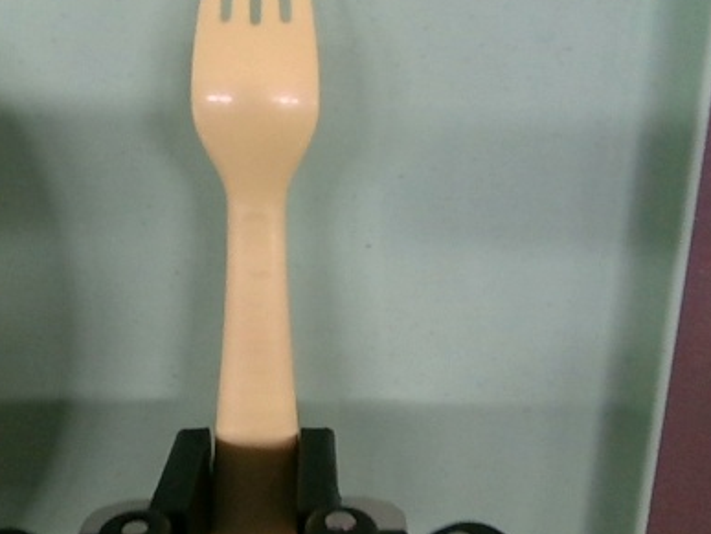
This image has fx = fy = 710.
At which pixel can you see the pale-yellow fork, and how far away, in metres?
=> (256, 210), 0.152 meters
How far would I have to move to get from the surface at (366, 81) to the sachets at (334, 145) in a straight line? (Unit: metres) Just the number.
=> Not in view.
